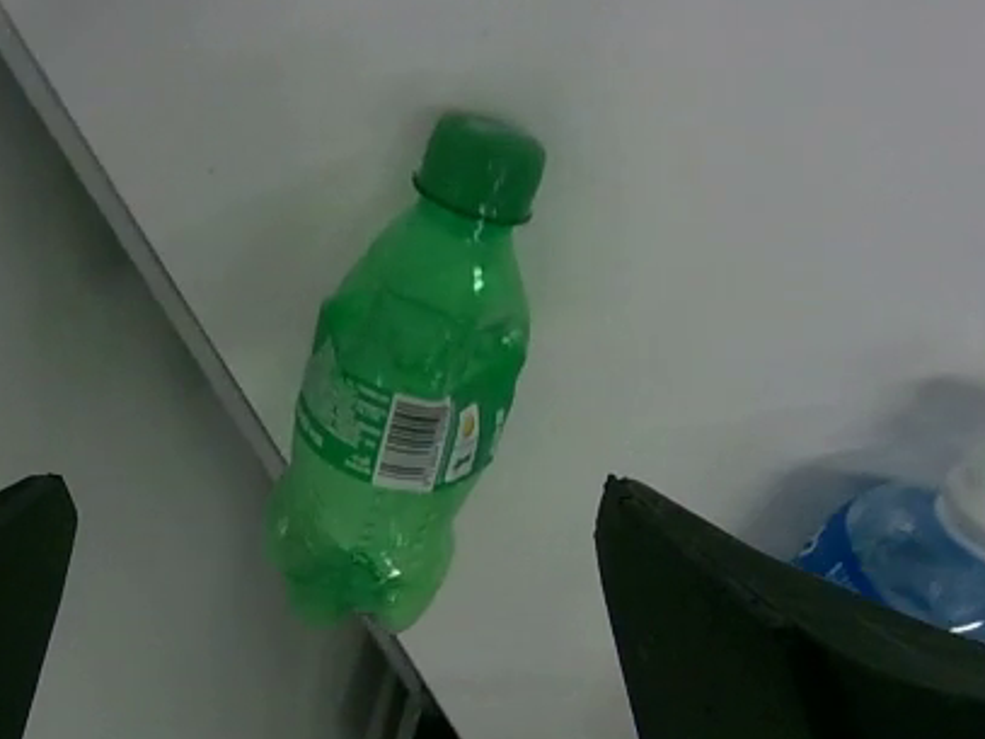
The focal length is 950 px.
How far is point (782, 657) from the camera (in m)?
0.081
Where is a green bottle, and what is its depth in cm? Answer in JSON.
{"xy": [395, 391], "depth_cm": 24.8}
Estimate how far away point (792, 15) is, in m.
0.217
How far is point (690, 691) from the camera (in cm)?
10.5
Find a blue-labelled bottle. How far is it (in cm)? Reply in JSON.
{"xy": [945, 543], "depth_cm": 25.7}
